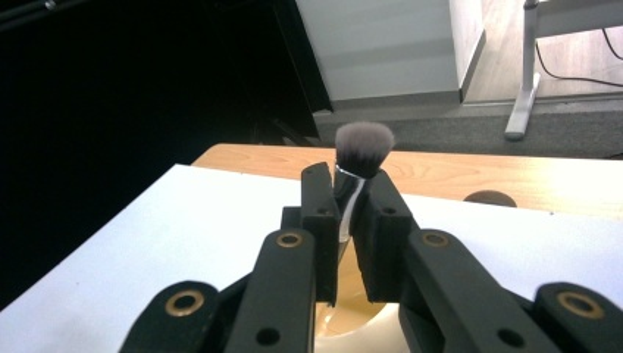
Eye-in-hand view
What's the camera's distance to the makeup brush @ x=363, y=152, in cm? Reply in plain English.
From the viewpoint of this photo, the makeup brush @ x=363, y=152 is 7.9 centimetres away.
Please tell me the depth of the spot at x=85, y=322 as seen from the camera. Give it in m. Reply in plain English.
The distance from the camera to the spot at x=85, y=322 is 0.369 metres.
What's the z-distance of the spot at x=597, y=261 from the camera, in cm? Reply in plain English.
In camera coordinates, the spot at x=597, y=261 has a depth of 22.7 centimetres.
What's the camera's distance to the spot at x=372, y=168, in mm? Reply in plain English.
The distance between the lens and the spot at x=372, y=168 is 81 millimetres.
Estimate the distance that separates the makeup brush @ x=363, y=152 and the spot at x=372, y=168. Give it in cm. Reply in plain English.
Going straight from the makeup brush @ x=363, y=152 to the spot at x=372, y=168 covers 0.5 centimetres.
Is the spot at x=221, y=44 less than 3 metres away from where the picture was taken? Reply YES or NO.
YES
